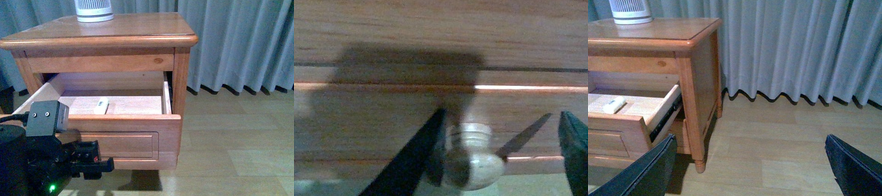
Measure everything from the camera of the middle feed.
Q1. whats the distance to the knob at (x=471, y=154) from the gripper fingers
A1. 16 millimetres

